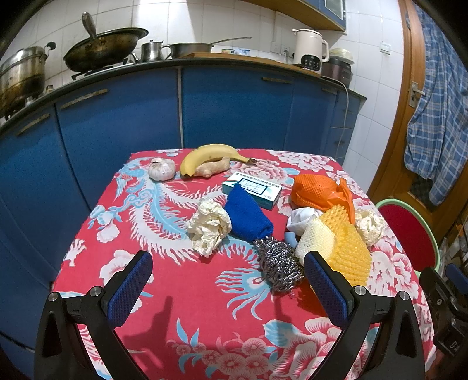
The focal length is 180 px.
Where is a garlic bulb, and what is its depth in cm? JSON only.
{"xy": [161, 169], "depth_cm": 31.1}
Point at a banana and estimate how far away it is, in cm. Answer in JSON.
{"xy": [211, 155], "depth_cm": 37.7}
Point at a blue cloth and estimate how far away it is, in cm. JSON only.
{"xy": [246, 216], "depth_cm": 22.8}
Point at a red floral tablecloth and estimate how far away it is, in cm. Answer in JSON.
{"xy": [181, 292], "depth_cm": 16.9}
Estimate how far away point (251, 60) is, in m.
0.454
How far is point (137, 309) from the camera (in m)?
0.146
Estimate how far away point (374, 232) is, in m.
0.191
